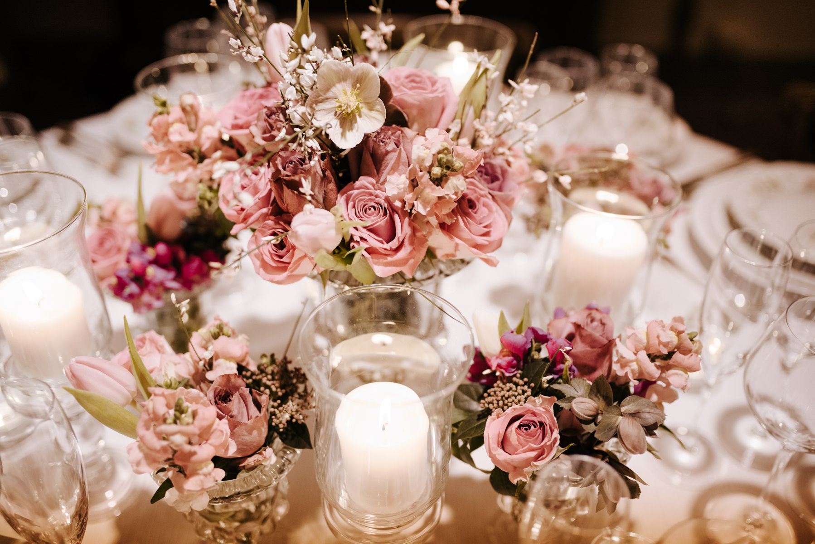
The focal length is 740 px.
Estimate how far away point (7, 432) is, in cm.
46.7
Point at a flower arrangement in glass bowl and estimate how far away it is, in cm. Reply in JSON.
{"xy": [570, 393], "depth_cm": 49.1}
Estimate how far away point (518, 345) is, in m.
0.517
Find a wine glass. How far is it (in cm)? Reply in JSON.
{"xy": [730, 328], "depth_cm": 60.9}
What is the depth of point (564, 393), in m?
0.500
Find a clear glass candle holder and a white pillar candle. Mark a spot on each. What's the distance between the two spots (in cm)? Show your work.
Clear glass candle holder: at (605, 232), depth ≈ 65.3 cm
White pillar candle: at (383, 447), depth ≈ 47.5 cm
Offset in the image plane ≈ 23.9 cm
Depth offset = 65.3 − 47.5 = 17.8 cm
Distance = √(offset in the image plane² + depth offset²) = √(23.9² + 17.8²) = 29.8 cm
